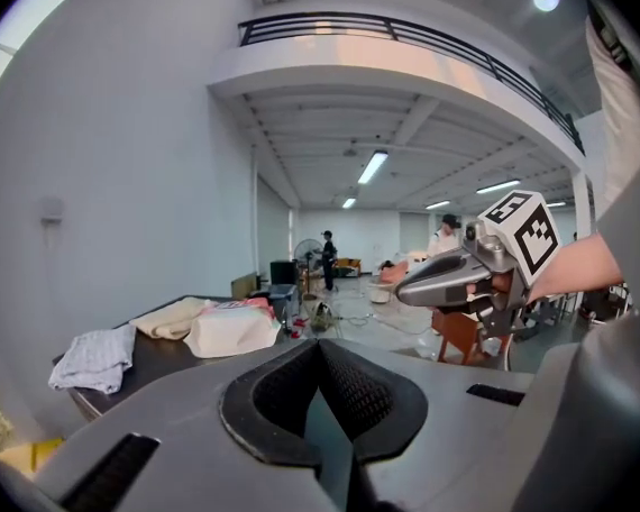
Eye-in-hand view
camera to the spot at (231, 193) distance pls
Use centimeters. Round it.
Maybe 158 centimeters.
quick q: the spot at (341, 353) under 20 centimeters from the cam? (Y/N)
Y
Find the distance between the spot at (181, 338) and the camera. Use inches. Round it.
13 inches, roughly.
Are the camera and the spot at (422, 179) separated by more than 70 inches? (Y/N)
Y
